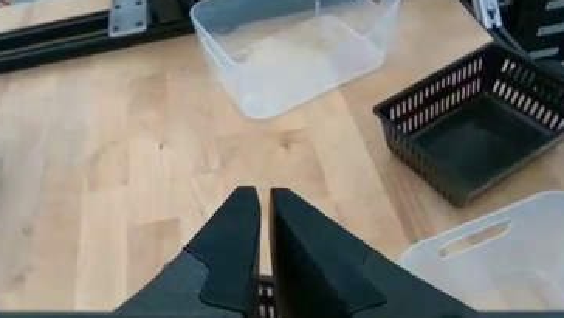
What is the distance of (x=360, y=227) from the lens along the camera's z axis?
17.25 inches

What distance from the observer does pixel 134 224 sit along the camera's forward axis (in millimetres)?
453

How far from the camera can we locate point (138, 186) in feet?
1.57

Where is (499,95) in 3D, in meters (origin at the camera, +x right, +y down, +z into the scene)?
(0.208, -0.063, 0.512)

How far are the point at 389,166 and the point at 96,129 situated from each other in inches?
12.21

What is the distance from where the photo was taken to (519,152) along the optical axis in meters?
0.47

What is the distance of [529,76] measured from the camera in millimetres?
480

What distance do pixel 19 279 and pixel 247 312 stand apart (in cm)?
43.2

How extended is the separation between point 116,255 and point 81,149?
146 millimetres

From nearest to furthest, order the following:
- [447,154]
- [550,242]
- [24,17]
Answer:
[550,242] → [447,154] → [24,17]

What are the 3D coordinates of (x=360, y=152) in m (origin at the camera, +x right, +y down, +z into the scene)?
(0.072, -0.007, 0.490)

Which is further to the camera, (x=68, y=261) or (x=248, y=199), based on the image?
(x=68, y=261)

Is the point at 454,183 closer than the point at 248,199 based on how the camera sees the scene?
No

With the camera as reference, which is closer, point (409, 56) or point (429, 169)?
point (429, 169)

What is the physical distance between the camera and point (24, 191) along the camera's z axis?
1.589 feet

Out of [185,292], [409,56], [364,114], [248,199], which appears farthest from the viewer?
[409,56]

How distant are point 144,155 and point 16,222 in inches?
5.49

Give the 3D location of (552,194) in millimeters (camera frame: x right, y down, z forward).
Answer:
(176, 23, 356)

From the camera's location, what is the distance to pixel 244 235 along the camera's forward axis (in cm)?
8.2

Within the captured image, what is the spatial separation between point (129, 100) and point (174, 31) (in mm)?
125

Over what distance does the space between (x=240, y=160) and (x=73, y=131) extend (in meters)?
0.20

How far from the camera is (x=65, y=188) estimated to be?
1.588ft

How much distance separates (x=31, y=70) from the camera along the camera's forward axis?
0.62 meters
